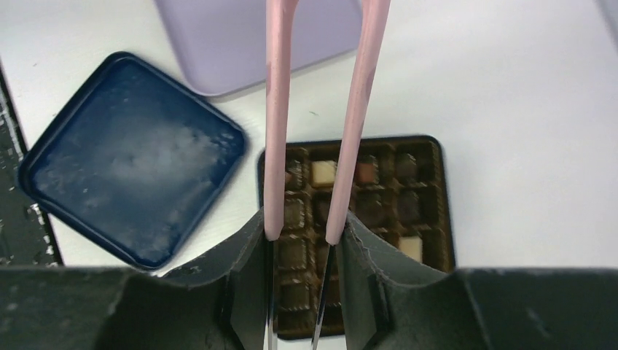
Operator: Assuming x increases rightward, does the blue lid have a smaller x-coordinate than the image's centre pixel?
Robot: Yes
Operator: Which answer, right or left, is the true side of the gripper where the blue lid sits in the camera view?
Robot: Left
